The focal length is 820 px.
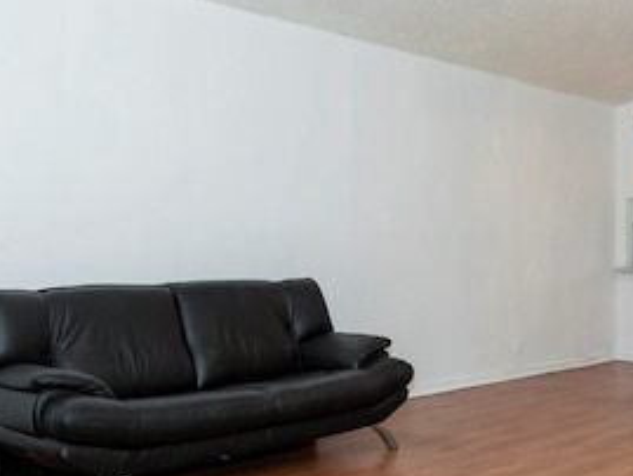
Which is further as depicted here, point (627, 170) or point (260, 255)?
point (627, 170)

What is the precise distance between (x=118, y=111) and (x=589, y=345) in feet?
17.0

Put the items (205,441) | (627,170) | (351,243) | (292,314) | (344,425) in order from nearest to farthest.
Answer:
(205,441) → (344,425) → (292,314) → (351,243) → (627,170)

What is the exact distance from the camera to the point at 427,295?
610cm

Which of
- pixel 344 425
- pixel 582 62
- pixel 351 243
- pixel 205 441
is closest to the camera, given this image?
pixel 205 441

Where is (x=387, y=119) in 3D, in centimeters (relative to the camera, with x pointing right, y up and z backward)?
(49, 82, -585)

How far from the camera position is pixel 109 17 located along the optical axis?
4358 millimetres

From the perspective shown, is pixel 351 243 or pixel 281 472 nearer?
pixel 281 472

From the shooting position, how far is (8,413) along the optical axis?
3.19 m

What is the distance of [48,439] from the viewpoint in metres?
3.01

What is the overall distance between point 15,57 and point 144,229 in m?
1.08

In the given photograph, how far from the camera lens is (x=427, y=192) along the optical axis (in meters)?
6.13

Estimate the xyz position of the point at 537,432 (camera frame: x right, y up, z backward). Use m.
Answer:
(1.30, -1.15, -4.80)

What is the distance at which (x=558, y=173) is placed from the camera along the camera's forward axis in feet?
24.2

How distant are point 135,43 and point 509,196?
141 inches

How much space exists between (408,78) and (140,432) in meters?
3.75

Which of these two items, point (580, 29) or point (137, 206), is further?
point (580, 29)

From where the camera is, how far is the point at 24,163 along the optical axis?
13.2ft

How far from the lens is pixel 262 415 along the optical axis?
11.3 feet

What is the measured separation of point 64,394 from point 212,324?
1195mm

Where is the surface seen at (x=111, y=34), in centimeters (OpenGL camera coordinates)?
(-108, 106, -437)

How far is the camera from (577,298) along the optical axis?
7561 mm

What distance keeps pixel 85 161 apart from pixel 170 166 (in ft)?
1.70
